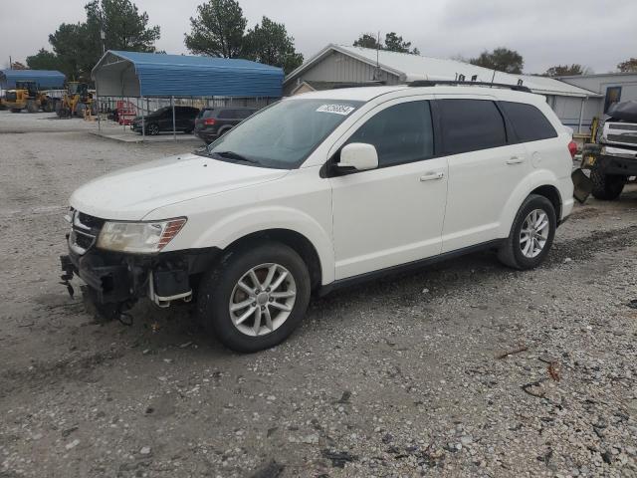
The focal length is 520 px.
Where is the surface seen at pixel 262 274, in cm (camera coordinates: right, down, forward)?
(-38, 24, 353)

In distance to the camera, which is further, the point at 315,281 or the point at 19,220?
the point at 19,220

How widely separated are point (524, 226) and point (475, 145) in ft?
3.69

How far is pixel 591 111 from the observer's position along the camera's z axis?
1244 inches

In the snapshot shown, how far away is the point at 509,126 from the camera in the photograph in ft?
16.1

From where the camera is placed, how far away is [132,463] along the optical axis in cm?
254

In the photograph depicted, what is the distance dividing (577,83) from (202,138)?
2388 cm

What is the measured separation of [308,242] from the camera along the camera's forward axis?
3662 mm

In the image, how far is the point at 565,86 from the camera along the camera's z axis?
30766 mm

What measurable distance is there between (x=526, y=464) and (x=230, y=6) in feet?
182

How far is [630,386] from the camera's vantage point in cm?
322

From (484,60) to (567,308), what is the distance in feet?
197

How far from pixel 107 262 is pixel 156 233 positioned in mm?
435

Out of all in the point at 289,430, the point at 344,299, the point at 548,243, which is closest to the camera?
the point at 289,430

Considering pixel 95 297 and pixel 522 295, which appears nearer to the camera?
pixel 95 297

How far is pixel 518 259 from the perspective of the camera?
5.19 m

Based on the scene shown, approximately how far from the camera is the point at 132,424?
9.29 feet

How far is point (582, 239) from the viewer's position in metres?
6.73

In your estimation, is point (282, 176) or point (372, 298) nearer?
point (282, 176)

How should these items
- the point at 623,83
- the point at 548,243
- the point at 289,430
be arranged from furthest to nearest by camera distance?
the point at 623,83 → the point at 548,243 → the point at 289,430

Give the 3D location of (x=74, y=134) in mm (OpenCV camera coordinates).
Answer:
(-12173, -5182, 25703)

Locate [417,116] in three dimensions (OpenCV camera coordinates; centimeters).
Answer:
(82, -102, 427)

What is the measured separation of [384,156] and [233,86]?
2195cm
